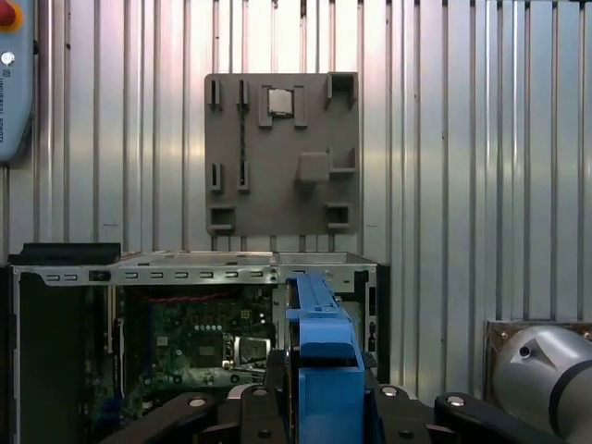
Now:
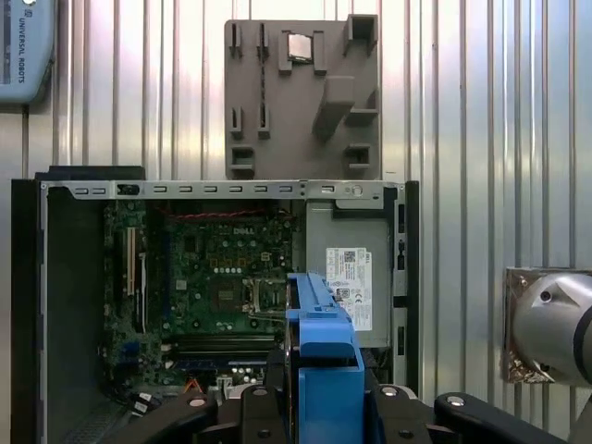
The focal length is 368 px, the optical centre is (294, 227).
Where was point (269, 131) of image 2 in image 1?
[249, 189]
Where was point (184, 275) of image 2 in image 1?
[165, 331]
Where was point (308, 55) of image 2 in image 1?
[288, 110]
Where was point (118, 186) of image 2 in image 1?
[90, 272]
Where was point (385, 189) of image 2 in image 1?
[356, 273]
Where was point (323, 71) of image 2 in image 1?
[303, 126]
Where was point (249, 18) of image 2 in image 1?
[229, 70]
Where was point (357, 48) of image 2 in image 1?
[338, 100]
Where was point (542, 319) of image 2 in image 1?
[520, 377]
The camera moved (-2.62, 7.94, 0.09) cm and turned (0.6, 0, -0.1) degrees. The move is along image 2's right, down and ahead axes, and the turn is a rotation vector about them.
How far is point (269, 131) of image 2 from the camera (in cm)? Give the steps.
Match in image 1: (249, 189)
Lens distortion: small
Without the rotation = (249, 189) rotated by (-0.6, 0, 0.1) degrees = (249, 193)
Disparity in y = 193 − 131 = 62 px
Pixels from centre = 193 − 227 = -34 px
Depth = (focal length × move down − pixels from centre × move ahead) ÷ disparity = (368 × 7.94 − (-34) × 0.09) ÷ 62 = (2921.92 − (-3.06)) ÷ 62 = 2924.98 ÷ 62 = 47.2 cm
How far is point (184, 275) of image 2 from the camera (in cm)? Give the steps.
Match in image 1: (165, 331)
Lens distortion: small
Without the rotation = (165, 331) rotated by (-0.6, 0, 0.1) degrees = (164, 335)
Disparity in y = 335 − 275 = 60 px
Pixels from centre = 335 − 227 = 108 px
Depth = (focal length × move down − pixels from centre × move ahead) ÷ disparity = (368 × 7.94 − 108 × 0.09) ÷ 60 = (2921.92 − 9.72) ÷ 60 = 2912.2 ÷ 60 = 48.5 cm
